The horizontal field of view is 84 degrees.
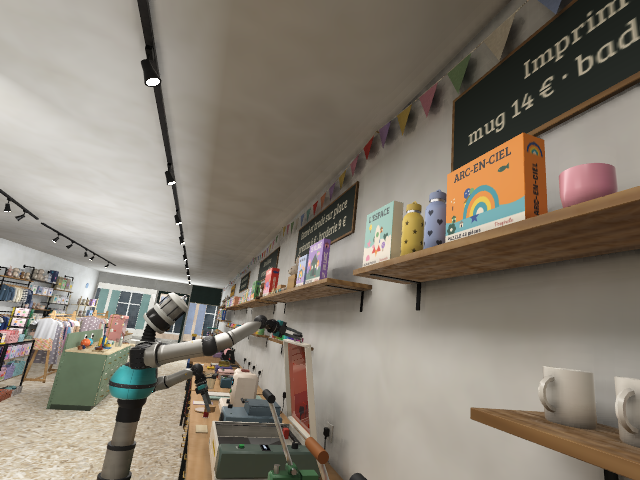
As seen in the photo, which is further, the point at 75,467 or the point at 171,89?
the point at 75,467

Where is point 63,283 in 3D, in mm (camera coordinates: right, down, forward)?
(-7086, 1202, 9776)

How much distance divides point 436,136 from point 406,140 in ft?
0.838

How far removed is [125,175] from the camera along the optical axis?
3.151 metres

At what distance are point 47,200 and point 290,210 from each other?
3066 mm

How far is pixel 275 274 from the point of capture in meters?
3.217

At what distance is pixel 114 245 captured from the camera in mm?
6831

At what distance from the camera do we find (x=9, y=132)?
258.4cm

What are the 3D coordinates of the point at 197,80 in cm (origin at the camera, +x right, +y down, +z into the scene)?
(-61.2, -79.6, 176.7)

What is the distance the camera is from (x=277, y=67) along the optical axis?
161.2 centimetres

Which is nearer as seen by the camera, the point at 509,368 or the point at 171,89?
the point at 509,368

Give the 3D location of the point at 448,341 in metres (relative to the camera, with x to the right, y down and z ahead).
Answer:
(0.419, 0.331, 1.155)

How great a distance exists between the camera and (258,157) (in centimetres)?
250.7

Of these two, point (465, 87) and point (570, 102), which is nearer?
point (570, 102)

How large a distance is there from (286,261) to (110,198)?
6.768ft

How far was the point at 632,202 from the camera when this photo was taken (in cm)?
50.1

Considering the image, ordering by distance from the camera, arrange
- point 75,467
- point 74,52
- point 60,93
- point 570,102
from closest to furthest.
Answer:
point 570,102 → point 74,52 → point 60,93 → point 75,467

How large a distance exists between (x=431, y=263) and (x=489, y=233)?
0.964 feet

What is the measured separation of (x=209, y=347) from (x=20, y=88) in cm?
186.3

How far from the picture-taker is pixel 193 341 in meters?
1.599

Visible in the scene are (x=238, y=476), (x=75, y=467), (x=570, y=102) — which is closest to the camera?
(x=570, y=102)

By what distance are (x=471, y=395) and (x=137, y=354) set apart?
133.4cm

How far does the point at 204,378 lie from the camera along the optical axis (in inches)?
81.15
